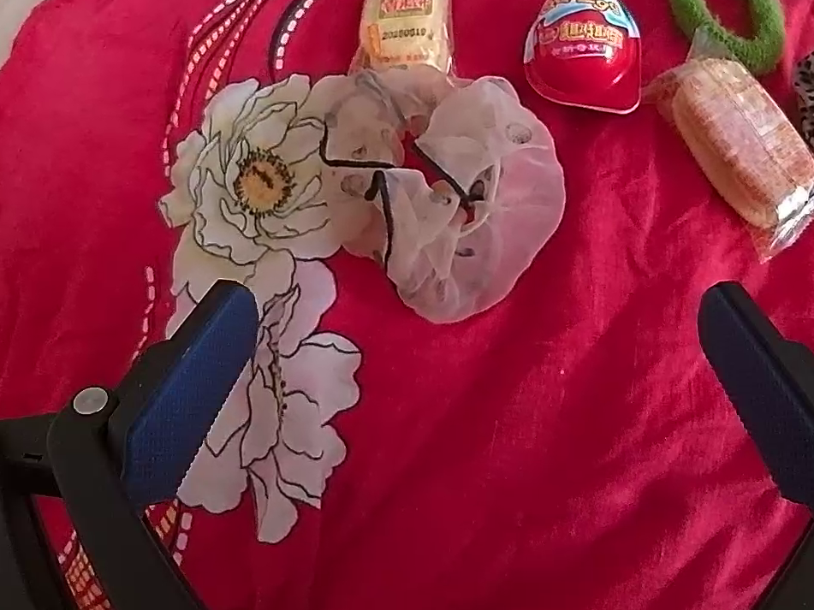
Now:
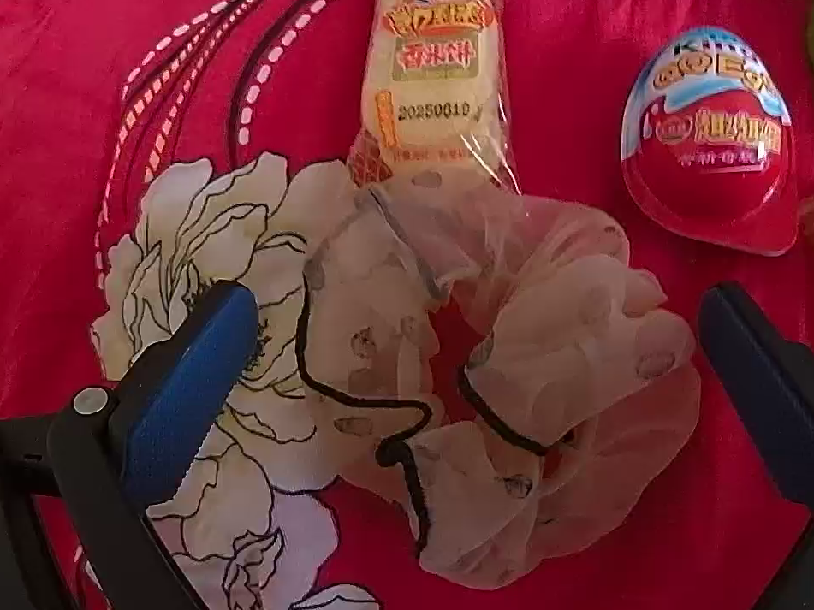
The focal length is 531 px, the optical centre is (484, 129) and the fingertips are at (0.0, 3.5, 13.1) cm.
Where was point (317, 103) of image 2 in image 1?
[329, 40]
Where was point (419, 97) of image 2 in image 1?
[395, 26]
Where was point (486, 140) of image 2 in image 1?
[437, 50]
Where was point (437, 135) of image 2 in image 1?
[406, 47]
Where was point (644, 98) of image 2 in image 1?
[536, 23]
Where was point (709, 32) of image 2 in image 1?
out of view
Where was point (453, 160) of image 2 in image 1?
[416, 60]
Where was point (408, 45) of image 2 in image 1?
out of view
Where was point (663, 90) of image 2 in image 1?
[544, 14]
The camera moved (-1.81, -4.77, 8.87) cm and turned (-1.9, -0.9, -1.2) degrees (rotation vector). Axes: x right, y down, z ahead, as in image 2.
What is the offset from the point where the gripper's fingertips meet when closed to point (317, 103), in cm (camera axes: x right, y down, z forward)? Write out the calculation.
Match in image 1: (329, 40)
Lens distortion: small
With the camera's turn undone = (329, 40) rotated by (1.9, 0.9, 1.2) degrees = (339, 19)
Disparity in y = 19 - 103 = -84 px
Pixels from centre = 19 - 129 = -110 px
Depth = (focal length × move down - pixels from centre × move ahead) / disparity = (531 × (-4.77) - (-110) × 8.87) / (-84) = (-2532.87 - (-975.7)) / (-84) = -1557.17 / (-84) = 18.5 cm
Right of the camera ≈ -6.0 cm
Down from the camera ≈ -1.0 cm
Offset = (right, down, depth) - fingertips = (-6.0, -1.0, 18.5) - (0.0, 3.5, 13.1) = (-6.0, -4.5, 5.4) cm
Between the fingers? no
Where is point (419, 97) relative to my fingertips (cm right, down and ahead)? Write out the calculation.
Match in image 1: (395, 26)
Lens distortion: small
With the camera's turn undone = (395, 26) rotated by (1.9, 0.9, 1.2) degrees = (405, 6)
Disparity in y = 6 - 97 = -91 px
Pixels from centre = 6 - 129 = -123 px
Depth = (focal length × move down - pixels from centre × move ahead) / disparity = (531 × (-4.77) - (-123) × 8.87) / (-91) = (-2532.87 - (-1091.01)) / (-91) = -1441.86 / (-91) = 15.8 cm
Right of the camera = (x - centre x) × depth / focal length = (419 - 484) × 15.8 / 531 = -1.9 cm
Down from the camera = (y - centre y) × depth / focal length = (97 - 129) × 15.8 / 531 = -1.0 cm
Offset = (right, down, depth) - fingertips = (-1.9, -1.0, 15.8) - (0.0, 3.5, 13.1) = (-1.9, -4.5, 2.7) cm
Between the fingers? no
